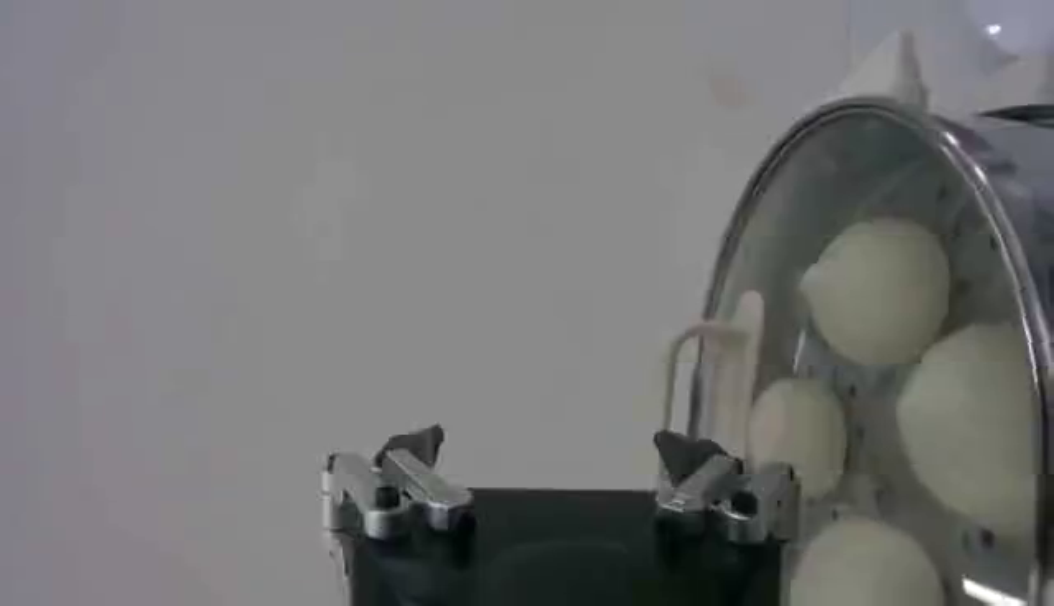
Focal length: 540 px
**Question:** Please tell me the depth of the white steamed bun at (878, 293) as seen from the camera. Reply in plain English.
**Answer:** Measured from the camera, the white steamed bun at (878, 293) is 0.25 meters away.

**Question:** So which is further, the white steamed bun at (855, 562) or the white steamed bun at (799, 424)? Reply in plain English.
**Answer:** Of the white steamed bun at (855, 562) and the white steamed bun at (799, 424), the more remote from the camera is the white steamed bun at (799, 424).

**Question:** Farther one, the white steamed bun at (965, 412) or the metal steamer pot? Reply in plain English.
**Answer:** Between the white steamed bun at (965, 412) and the metal steamer pot, the more distant from the lens is the white steamed bun.

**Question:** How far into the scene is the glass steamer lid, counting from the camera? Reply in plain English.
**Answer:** From the viewpoint of this photo, the glass steamer lid is 0.25 meters away.

